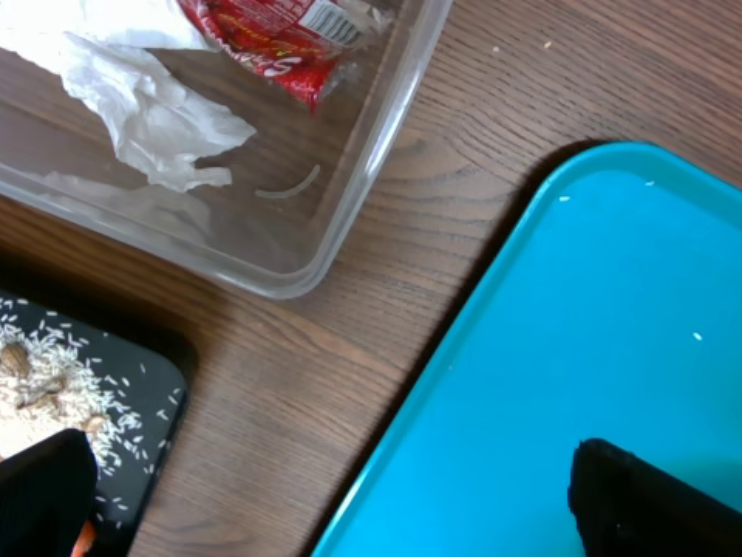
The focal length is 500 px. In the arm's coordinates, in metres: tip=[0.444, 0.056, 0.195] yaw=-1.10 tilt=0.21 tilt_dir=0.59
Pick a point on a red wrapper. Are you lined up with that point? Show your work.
Red wrapper: at (289, 37)
Spot straight below the gripper: (342, 252)
Offset right in the picture ≈ -0.025 m
Offset up in the picture ≈ 0.106 m
Picture right, in the arm's axes = (cos(yaw), sin(yaw)) = (cos(-1.10), sin(-1.10)) = (0.454, -0.891)
Picture up, in the arm's axes = (-sin(yaw), cos(yaw)) = (0.891, 0.454)
Move = offset right × picture right + offset up × picture up = -0.025 × (0.454, -0.891) + 0.106 × (0.891, 0.454) = (0.083, 0.070) m
Target = tip + move = (0.444, 0.056) + (0.083, 0.070) = (0.527, 0.126) m
Distance to move = √(0.083² + 0.070²) = 0.109 m
Lined up (within 0.02 m)? 0.109 ≥ 0.02, so no
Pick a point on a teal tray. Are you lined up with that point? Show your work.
Teal tray: at (636, 338)
Spot straight below the gripper: (342, 252)
Offset right in the picture ≈ 0.173 m
Offset up in the picture ≈ -0.046 m
Picture right, in the arm's axes = (cos(yaw), sin(yaw)) = (cos(-1.10), sin(-1.10)) = (0.454, -0.891)
Picture up, in the arm's axes = (-sin(yaw), cos(yaw)) = (0.891, 0.454)
Move = offset right × picture right + offset up × picture up = 0.173 × (0.454, -0.891) + (-0.046) × (0.891, 0.454) = (0.038, -0.175) m
Target = tip + move = (0.444, 0.056) + (0.038, -0.175) = (0.482, -0.119) m
Distance to move = √(0.038² + (-0.175)²) = 0.179 m
Lined up (within 0.02 m)? 0.179 ≥ 0.02, so no
